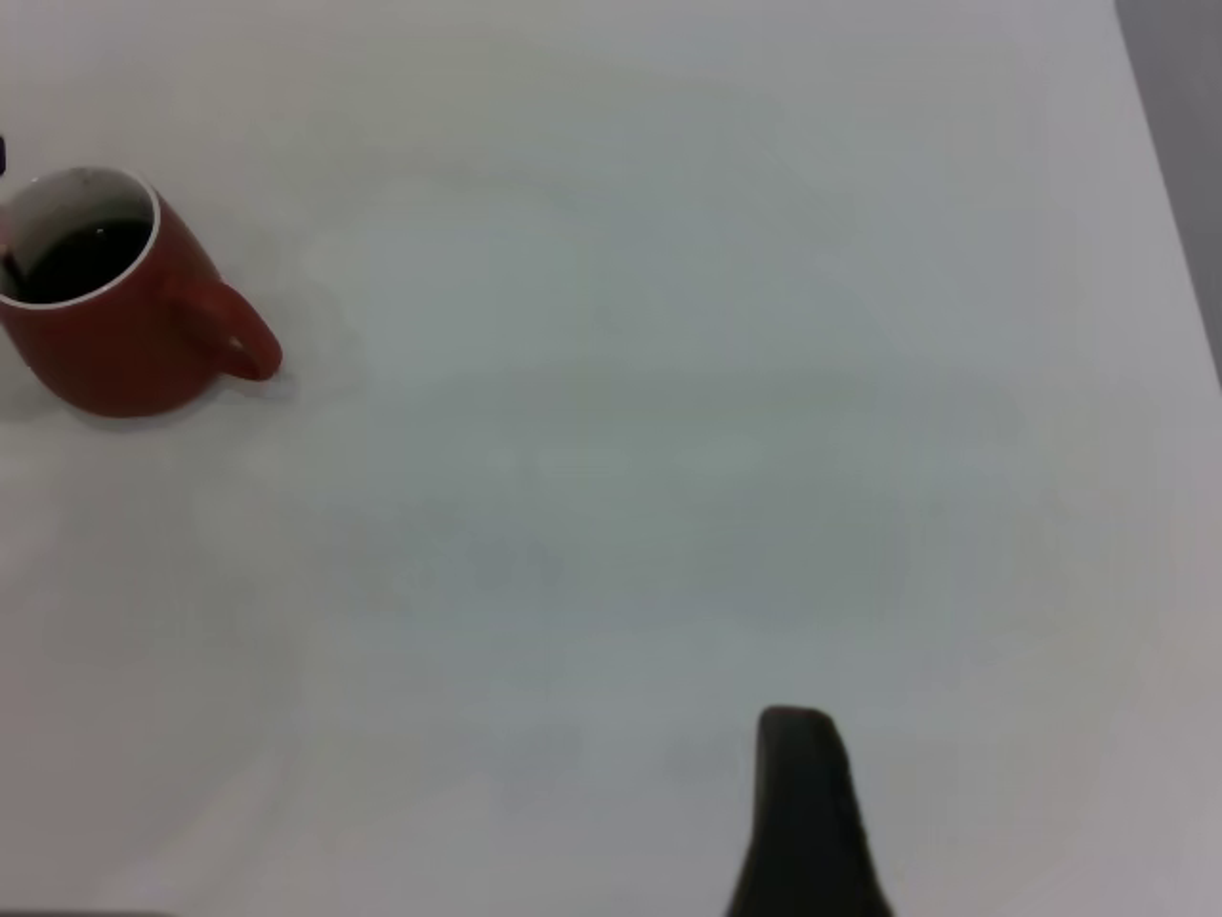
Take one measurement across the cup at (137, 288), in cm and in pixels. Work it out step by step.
True span ~ 9.7 cm
Edges: (35, 373), (196, 241)
Span in the image = sqrt((196 - 35)**2 + (373 - 241)**2) = 208 px
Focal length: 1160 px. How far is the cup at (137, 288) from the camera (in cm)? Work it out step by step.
Depth = focal length * true span / span in the image = 1160 * 9.7 / 208 = 54.1 cm
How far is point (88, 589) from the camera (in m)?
0.524
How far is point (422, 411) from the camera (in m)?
0.565
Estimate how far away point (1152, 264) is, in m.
0.601
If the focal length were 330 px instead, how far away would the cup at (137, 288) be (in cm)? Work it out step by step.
Depth = focal length * true span / span in the image = 330 * 9.7 / 208 = 15.4 cm
